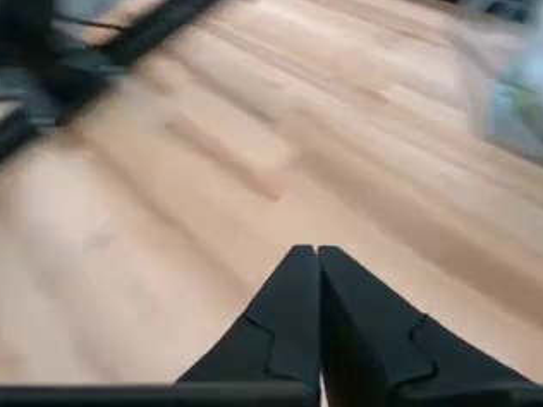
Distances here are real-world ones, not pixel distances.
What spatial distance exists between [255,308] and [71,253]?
1.702ft

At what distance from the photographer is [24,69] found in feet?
2.202

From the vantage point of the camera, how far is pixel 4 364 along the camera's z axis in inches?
19.58

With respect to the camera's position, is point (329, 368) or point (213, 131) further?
point (213, 131)

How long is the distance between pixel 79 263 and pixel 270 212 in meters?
0.194

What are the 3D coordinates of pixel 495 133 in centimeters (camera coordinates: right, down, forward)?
(19.1, -6.0, 47.3)

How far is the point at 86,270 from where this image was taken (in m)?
0.537

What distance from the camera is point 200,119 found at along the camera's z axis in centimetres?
62.5

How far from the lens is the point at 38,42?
2.103 feet

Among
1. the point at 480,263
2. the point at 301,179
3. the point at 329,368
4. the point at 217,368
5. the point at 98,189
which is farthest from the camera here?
the point at 98,189

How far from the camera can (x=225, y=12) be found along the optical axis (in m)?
0.747

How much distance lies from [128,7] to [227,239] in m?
0.475

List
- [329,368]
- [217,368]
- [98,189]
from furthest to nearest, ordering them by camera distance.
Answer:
[98,189] > [329,368] > [217,368]

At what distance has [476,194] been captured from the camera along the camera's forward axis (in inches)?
17.98

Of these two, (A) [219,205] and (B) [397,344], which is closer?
(B) [397,344]

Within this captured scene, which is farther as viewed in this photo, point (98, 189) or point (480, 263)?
point (98, 189)

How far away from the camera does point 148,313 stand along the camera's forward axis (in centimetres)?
48.4

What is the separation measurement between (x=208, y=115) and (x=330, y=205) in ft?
0.668

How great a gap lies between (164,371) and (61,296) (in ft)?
0.477

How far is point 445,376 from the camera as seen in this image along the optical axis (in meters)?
0.061

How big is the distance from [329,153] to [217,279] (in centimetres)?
15.9

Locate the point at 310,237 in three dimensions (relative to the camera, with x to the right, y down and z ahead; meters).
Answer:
(0.033, 0.029, 0.481)

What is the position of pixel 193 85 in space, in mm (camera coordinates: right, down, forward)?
(-94, -143, 668)
